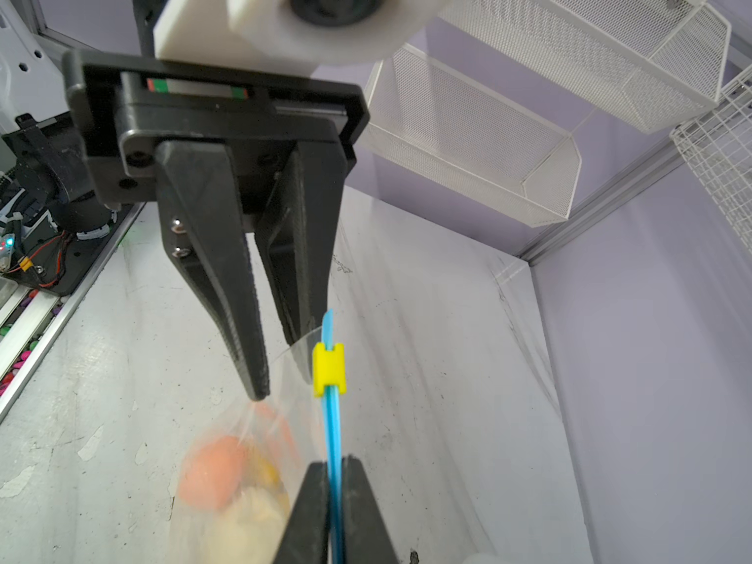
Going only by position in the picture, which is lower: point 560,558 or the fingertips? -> Point 560,558 is lower in the picture.
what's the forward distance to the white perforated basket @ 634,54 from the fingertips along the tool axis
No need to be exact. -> 12in ahead.
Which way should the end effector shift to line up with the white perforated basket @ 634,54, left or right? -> I'm going with right.
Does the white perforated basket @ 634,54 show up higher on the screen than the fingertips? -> Yes.
